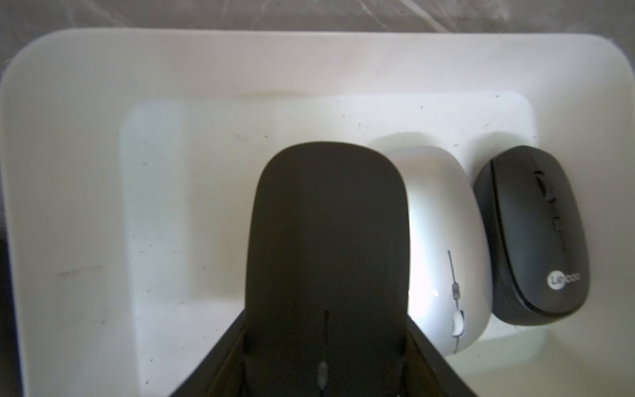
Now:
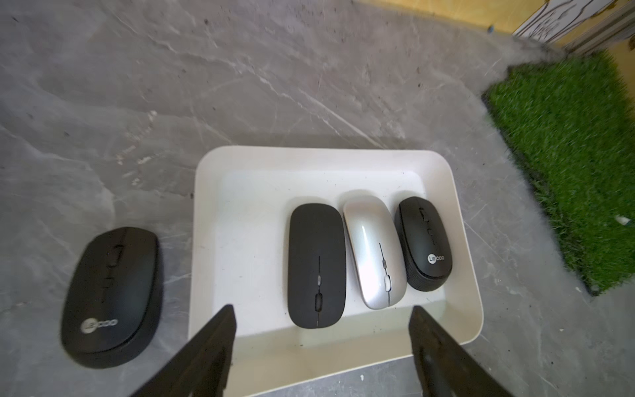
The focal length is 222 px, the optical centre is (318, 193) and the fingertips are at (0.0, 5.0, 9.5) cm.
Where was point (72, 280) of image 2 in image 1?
out of view
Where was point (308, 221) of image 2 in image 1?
[303, 187]
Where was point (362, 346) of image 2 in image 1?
out of view
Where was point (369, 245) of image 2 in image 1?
[429, 252]
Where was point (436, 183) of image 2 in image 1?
[575, 116]
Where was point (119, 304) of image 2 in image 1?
out of view
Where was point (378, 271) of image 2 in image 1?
[442, 301]
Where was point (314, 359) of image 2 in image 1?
out of view
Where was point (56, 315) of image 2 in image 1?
out of view
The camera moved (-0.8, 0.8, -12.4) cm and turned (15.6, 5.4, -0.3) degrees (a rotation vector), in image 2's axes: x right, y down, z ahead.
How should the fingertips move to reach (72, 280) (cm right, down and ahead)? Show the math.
Match in image 1: out of view, so can't triangulate
Depth by eye ≈ 16.9 cm
Right of the camera ≈ -18.8 cm
Down from the camera ≈ 6.2 cm
From the fingertips = (right, down, depth) - fingertips = (-18.8, 6.2, 16.9) - (0.0, 5.0, 9.5) = (-18.8, 1.2, 7.4) cm
If I closed now, would that point be between the fingertips? no
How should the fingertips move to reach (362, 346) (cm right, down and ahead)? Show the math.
Match in image 1: out of view, so can't triangulate
Depth by eye ≈ 21.8 cm
Right of the camera ≈ 4.4 cm
Down from the camera ≈ 14.2 cm
From the fingertips = (right, down, depth) - fingertips = (4.4, 14.2, 21.8) - (0.0, 5.0, 9.5) = (4.4, 9.2, 12.3) cm
If I closed now, would that point be between the fingertips? no
